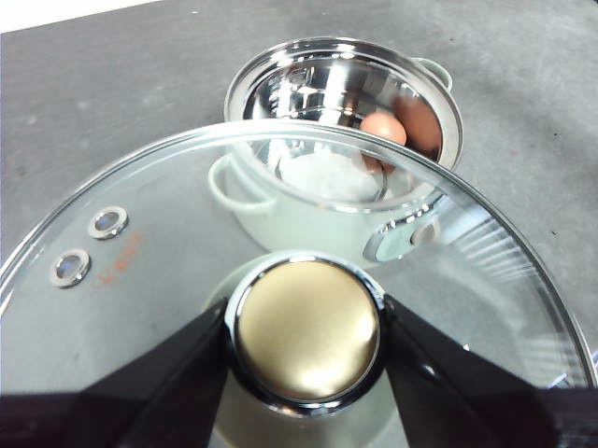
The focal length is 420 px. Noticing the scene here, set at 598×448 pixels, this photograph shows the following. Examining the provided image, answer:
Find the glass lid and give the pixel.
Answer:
(169, 243)

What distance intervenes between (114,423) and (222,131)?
15.5cm

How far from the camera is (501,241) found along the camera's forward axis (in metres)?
0.188

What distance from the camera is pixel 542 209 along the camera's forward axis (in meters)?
0.550

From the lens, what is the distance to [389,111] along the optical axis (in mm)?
502

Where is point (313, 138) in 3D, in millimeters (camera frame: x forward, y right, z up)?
(206, 4, 42)

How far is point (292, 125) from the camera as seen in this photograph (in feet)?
0.671

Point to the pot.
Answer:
(308, 200)

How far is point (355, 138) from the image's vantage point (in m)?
0.201

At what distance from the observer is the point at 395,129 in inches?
19.37

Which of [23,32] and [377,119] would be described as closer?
[377,119]

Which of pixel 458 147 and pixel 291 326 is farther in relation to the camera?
pixel 458 147

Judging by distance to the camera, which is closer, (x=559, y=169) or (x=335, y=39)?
(x=335, y=39)

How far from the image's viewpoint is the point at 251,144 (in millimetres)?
263

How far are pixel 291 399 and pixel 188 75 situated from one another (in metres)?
0.606

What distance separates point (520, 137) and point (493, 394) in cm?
63.6

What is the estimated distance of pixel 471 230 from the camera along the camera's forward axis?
20.5 cm

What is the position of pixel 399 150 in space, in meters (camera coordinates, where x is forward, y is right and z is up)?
(0.197, 0.043, 0.034)

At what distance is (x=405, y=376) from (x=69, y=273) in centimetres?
17.2

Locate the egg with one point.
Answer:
(383, 129)
